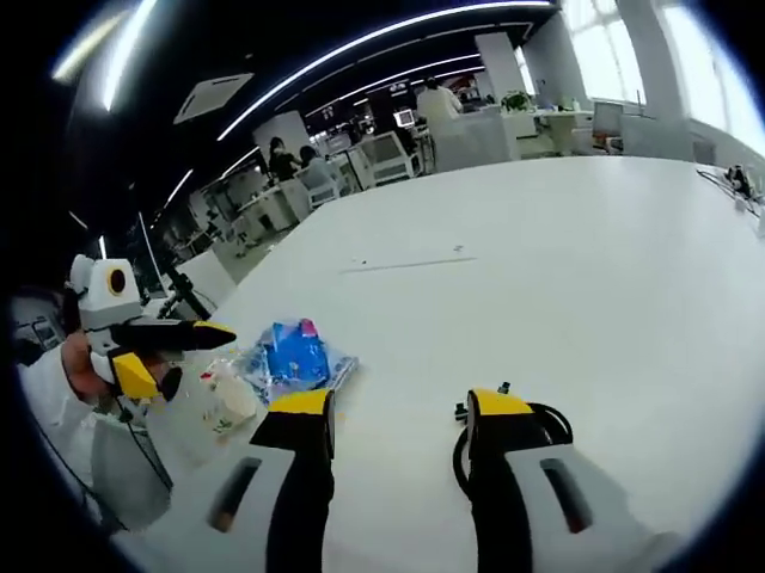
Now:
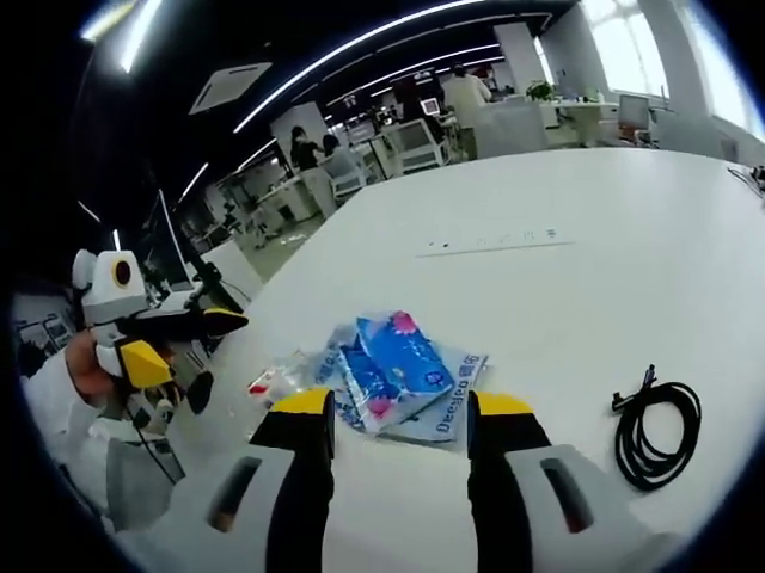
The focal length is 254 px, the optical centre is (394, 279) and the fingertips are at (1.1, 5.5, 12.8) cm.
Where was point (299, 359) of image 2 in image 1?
[237, 354]
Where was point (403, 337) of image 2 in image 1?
[306, 339]
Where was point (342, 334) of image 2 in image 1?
[267, 335]
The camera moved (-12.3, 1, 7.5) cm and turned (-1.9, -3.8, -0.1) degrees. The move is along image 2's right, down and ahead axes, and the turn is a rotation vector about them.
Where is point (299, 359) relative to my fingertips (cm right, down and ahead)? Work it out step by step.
In image 1: (237, 354)
Lens distortion: too large to triangulate
Estimated depth ≈ 31.7 cm
Right of the camera ≈ -13.1 cm
Down from the camera ≈ 11.0 cm
From the fingertips = (right, down, depth) − fingertips = (-13.1, 11.0, 31.7) − (1.1, 5.5, 12.8) = (-14.2, 5.5, 18.9) cm
Is that point where the fingertips would close? no
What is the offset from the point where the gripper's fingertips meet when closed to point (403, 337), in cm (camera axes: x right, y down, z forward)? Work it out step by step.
In image 1: (306, 339)
Lens distortion: too large to triangulate
Estimated depth ≈ 29.8 cm
Right of the camera = (x − centre x) × depth ÷ focal length = (403 − 394) × 29.8 ÷ 254 = 1.1 cm
Down from the camera = (y − centre y) × depth ÷ focal length = (337 − 279) × 29.8 ÷ 254 = 6.8 cm
From the fingertips = (right, down, depth) − fingertips = (1.1, 6.8, 29.8) − (1.1, 5.5, 12.8) = (0.0, 1.3, 17.0) cm
Is that point where the fingertips would close? no
